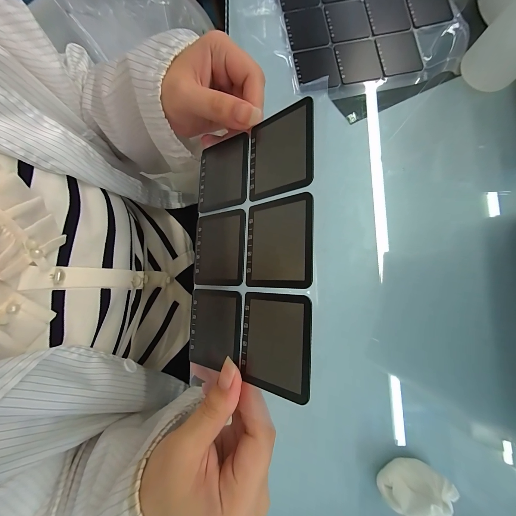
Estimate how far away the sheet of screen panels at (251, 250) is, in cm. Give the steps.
Endpoints: (307, 96), (299, 405)
True size ~ 21.5 cm
Apparent size = sqrt((307 - 299)**2 + (405 - 96)**2) = 309 px
Focal length ~ 230 px
Distance = focal length * true size / apparent size = 230 * 21.5 / 309 = 16.0 cm
